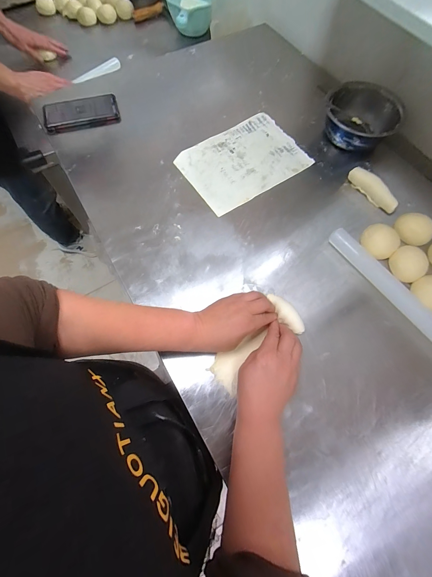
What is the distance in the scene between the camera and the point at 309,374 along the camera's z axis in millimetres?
403

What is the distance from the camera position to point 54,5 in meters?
0.96

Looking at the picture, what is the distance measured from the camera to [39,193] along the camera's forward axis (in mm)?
1022

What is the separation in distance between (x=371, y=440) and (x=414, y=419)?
75mm

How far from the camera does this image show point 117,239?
1.612 feet

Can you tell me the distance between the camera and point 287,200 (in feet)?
1.74

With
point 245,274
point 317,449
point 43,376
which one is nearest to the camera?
point 43,376

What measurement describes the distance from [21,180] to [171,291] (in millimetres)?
854

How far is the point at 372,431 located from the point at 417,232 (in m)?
0.35

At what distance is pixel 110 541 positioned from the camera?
16.3cm

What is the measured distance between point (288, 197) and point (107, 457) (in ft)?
1.68

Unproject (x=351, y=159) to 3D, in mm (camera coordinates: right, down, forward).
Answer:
(312, -296, 602)

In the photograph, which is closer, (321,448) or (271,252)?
(321,448)

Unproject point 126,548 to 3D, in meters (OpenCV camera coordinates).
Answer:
(-0.057, 0.164, 0.166)

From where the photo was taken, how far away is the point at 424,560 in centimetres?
32.4

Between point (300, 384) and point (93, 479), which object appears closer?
point (93, 479)

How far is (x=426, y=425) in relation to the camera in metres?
0.38

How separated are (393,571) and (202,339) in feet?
1.19

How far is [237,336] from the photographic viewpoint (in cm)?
37.3

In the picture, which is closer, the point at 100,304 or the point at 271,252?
the point at 100,304

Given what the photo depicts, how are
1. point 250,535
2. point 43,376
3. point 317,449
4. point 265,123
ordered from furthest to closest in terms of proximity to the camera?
point 265,123
point 317,449
point 250,535
point 43,376

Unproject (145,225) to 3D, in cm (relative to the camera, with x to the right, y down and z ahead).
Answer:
(-13.5, -12.0, 50.1)

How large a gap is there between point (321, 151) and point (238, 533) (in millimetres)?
679
